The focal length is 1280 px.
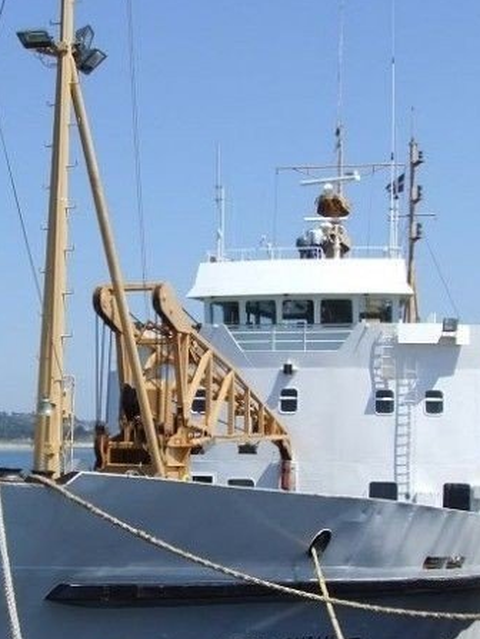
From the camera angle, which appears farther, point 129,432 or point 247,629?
point 129,432

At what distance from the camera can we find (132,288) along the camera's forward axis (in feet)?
42.2

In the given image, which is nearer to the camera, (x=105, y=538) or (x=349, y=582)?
(x=105, y=538)

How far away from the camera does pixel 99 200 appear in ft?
36.3

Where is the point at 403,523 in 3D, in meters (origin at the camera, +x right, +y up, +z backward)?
(1.56, -1.96, -12.29)

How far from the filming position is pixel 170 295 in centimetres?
1302

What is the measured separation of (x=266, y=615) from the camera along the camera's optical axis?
1070cm

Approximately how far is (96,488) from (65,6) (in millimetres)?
4142

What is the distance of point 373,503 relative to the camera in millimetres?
11677

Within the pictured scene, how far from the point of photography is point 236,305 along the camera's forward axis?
1594cm

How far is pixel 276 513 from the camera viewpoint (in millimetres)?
10520

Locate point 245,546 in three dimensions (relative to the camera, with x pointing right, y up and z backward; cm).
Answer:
(4, -186, -1041)

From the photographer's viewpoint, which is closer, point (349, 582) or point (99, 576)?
point (99, 576)

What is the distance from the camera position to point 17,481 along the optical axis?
8.77 metres

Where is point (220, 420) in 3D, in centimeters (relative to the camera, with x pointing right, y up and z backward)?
(-22, -116, -1456)

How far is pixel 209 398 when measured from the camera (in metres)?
13.4

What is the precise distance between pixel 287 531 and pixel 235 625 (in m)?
0.91

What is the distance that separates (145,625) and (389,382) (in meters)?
6.08

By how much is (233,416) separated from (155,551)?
4.71m

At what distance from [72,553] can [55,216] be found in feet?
9.25

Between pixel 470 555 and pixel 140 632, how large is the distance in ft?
18.5
